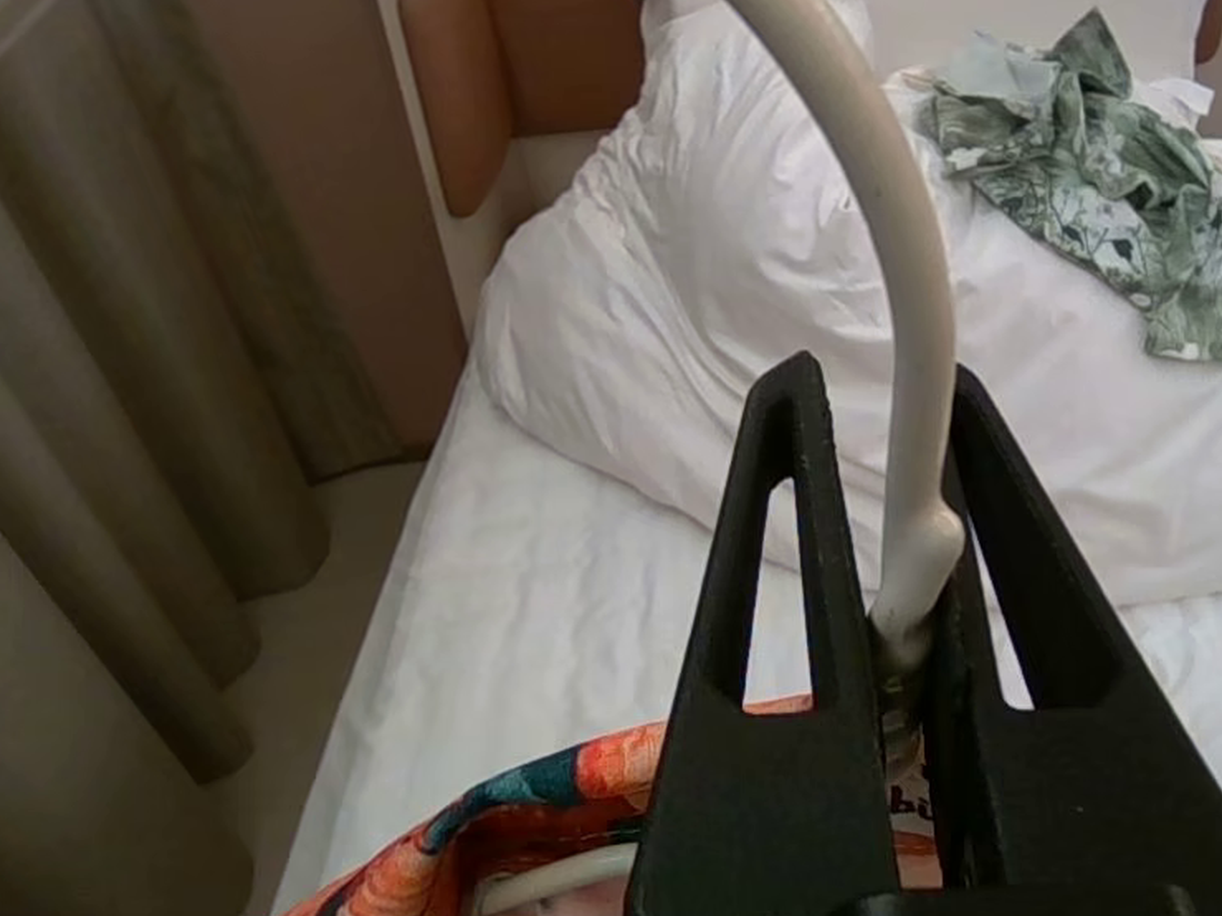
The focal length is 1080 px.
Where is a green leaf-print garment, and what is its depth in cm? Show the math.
Position in the image: (1113, 176)
Opposite edges: (1063, 257), (1200, 145)
Size in the image = √((1200 − 1063)² + (257 − 145)²) = 177 px
Real size ≈ 16.5 cm
Distance = focal length × real size / size in the image = 1080 × 16.5 / 177 = 100.7 cm
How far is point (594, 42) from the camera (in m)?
1.552
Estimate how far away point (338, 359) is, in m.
2.085
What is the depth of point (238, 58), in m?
1.738
